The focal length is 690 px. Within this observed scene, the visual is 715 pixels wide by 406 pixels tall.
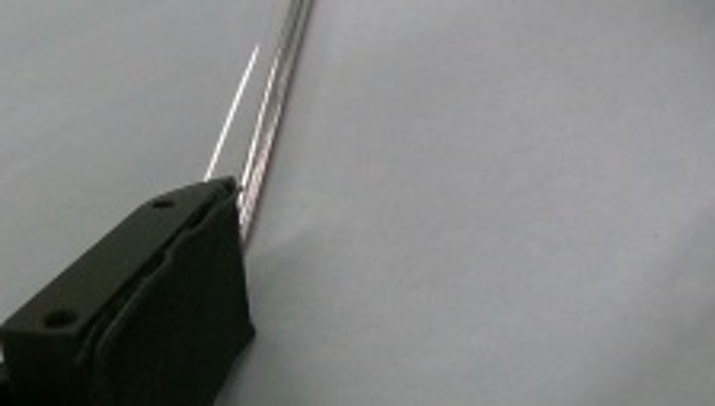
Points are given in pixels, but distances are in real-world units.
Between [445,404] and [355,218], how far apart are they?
0.105ft

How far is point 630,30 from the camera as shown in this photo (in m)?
0.121

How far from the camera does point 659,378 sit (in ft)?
0.307

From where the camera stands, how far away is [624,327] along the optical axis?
0.097 m

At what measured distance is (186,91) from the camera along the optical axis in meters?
0.127

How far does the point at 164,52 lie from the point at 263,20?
19 mm

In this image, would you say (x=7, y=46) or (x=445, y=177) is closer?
(x=445, y=177)

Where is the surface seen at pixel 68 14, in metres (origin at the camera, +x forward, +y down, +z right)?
(0.138, -0.036, -0.054)

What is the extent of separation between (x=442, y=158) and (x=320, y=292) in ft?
0.096

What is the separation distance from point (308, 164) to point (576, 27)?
0.055m

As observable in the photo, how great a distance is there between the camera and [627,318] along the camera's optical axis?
9.8 cm

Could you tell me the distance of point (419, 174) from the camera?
4.46 inches

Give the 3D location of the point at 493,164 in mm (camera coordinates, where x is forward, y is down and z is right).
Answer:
(112, -6, 23)

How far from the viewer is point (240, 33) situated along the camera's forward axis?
0.131 meters

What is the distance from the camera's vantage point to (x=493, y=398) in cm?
9.6

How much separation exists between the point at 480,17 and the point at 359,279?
55 mm

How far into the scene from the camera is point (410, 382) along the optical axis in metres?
0.099

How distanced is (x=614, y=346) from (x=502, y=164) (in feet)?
0.111

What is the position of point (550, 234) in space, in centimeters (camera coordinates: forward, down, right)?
(10.5, 0.5, 3.0)

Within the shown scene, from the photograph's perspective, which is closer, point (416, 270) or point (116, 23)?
point (416, 270)
